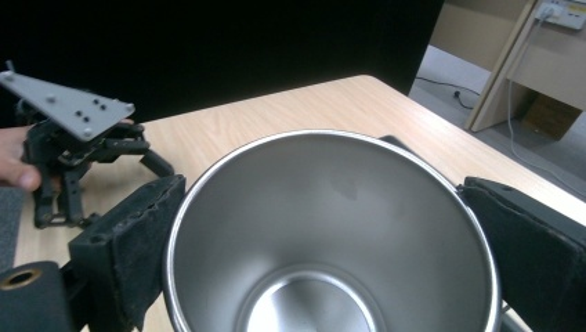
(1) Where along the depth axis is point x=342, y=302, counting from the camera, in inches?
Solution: Approx. 4.3 in
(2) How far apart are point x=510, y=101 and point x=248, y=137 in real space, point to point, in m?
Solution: Approx. 1.716 m
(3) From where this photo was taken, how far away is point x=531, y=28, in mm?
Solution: Approx. 1316 mm
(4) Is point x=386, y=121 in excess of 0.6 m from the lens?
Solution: No
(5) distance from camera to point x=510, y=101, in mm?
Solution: Approx. 1595 mm
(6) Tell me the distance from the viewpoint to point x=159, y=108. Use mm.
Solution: Approx. 898 mm
